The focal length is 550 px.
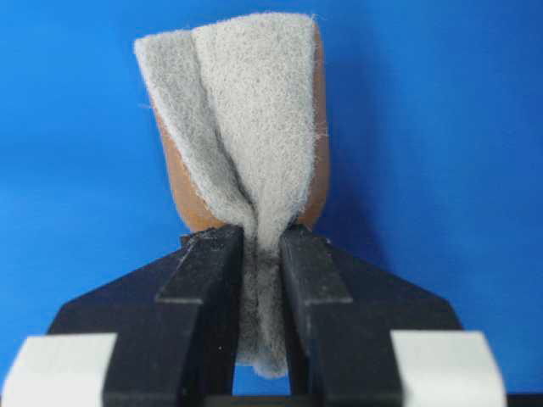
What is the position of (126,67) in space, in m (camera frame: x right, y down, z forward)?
(-0.047, -0.048, 0.184)

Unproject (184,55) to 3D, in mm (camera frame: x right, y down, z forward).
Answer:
(-24, -44, 156)

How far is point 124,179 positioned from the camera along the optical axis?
0.582ft

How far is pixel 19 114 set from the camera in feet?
0.59

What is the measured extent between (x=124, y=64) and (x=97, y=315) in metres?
0.12

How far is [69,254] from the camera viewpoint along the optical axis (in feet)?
0.58

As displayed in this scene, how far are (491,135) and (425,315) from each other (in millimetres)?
122

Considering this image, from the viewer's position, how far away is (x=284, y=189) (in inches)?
5.84

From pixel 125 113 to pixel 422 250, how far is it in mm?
107

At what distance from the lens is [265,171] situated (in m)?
0.15

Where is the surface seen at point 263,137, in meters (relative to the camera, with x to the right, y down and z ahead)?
(-0.001, -0.020, 0.153)

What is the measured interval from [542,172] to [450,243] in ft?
0.13

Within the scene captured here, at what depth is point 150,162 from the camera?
0.18 meters

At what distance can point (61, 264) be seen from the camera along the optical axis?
0.17 m

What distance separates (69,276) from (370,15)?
0.14 metres

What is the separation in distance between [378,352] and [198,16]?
0.15 m

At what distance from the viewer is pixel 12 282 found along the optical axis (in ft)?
0.57

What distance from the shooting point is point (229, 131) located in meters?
0.16
